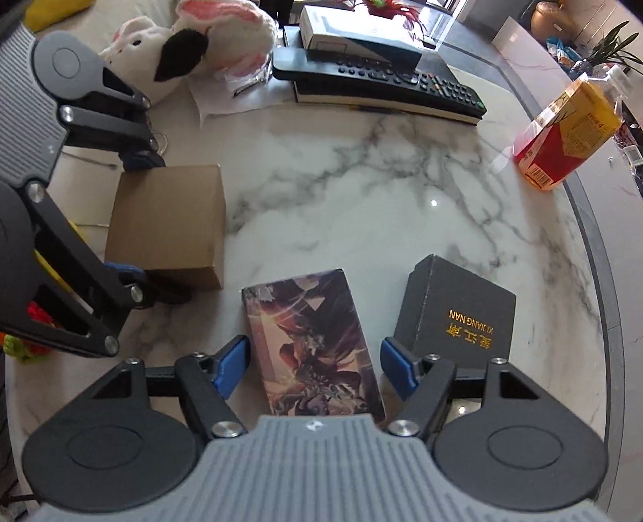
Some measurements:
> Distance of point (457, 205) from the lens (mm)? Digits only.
228
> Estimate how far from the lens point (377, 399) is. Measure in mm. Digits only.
144
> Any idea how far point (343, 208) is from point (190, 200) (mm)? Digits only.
105
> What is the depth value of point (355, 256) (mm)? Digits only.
194
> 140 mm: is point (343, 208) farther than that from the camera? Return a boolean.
True
